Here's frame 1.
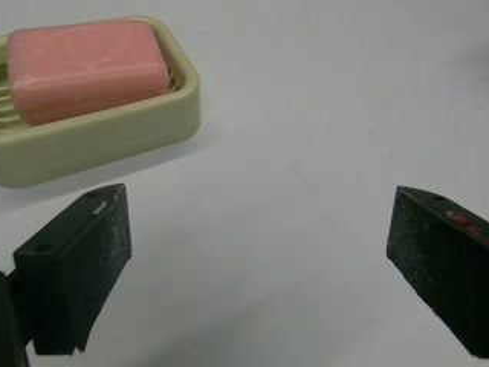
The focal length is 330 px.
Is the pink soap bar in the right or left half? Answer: left
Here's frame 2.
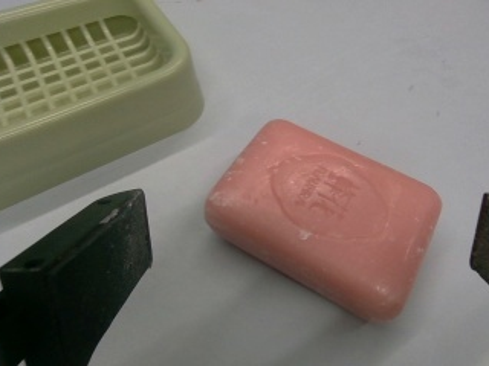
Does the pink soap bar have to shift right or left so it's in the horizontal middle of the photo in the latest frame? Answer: left
